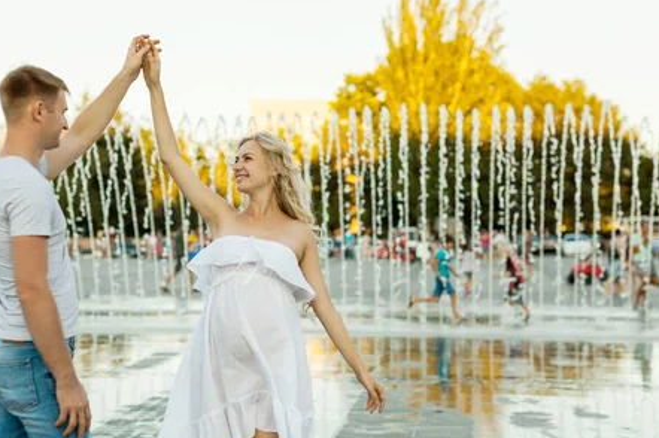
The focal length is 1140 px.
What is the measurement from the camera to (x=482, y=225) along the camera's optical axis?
51.5m

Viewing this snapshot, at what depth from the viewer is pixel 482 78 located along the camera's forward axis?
142 feet

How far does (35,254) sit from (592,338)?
11.3 m

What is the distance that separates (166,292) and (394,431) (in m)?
15.8

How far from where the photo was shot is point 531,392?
897 centimetres

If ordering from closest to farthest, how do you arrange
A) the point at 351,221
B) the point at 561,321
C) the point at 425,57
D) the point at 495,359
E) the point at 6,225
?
the point at 6,225 < the point at 495,359 < the point at 561,321 < the point at 425,57 < the point at 351,221

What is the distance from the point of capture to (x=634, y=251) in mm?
21082

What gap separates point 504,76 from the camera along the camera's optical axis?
1940 inches

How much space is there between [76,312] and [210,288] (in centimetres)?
66

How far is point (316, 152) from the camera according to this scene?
6015 cm

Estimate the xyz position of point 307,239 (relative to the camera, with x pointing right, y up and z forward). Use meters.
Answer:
(-0.08, -0.07, 4.09)

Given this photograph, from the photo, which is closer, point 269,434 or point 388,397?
point 269,434

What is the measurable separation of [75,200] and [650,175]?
2597 centimetres

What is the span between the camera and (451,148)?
143 feet

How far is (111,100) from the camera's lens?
380cm

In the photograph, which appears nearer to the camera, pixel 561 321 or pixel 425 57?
pixel 561 321

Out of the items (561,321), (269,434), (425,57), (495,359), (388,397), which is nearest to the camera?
(269,434)

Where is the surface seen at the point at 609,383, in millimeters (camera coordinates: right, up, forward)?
(2313, -1364, 9551)

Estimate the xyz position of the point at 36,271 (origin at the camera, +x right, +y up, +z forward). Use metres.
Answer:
(-0.80, -0.14, 3.08)

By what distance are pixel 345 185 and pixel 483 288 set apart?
36.0 m

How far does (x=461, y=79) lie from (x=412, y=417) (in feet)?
119

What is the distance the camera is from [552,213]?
50.6 m

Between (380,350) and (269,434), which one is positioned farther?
(380,350)
